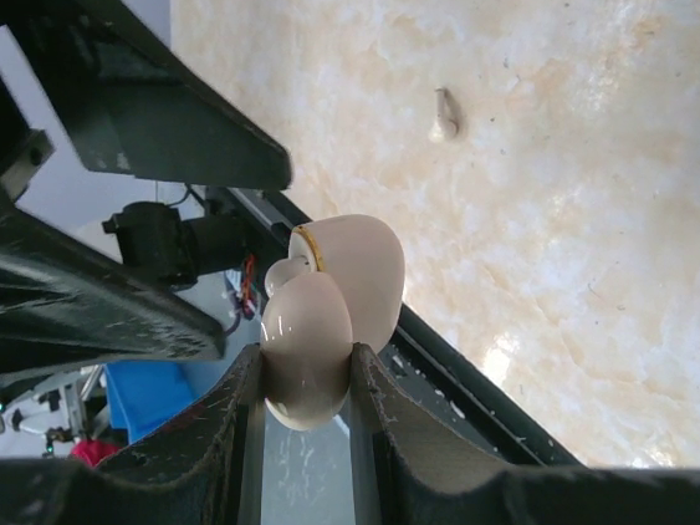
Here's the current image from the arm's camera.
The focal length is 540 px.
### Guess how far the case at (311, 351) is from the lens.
roughly 125 millimeters

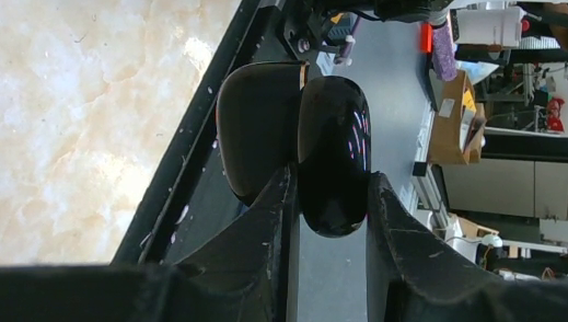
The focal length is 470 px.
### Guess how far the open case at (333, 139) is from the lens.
roughly 129 millimeters

